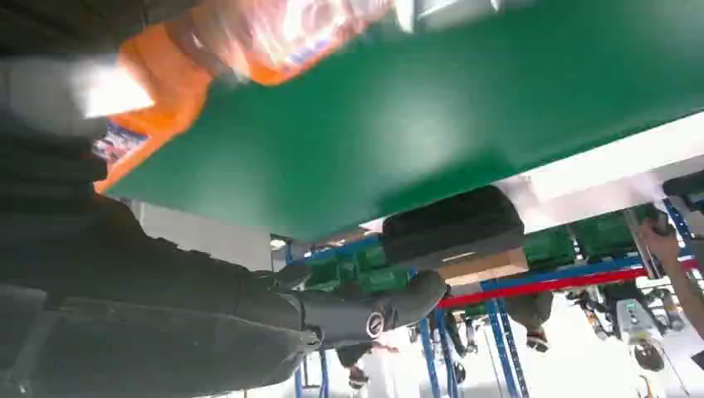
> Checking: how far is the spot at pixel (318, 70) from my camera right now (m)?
0.315
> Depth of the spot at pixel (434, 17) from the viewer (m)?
0.275
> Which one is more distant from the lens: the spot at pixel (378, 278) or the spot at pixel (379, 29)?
spot at pixel (378, 278)
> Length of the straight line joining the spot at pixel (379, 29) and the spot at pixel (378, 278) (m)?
2.574
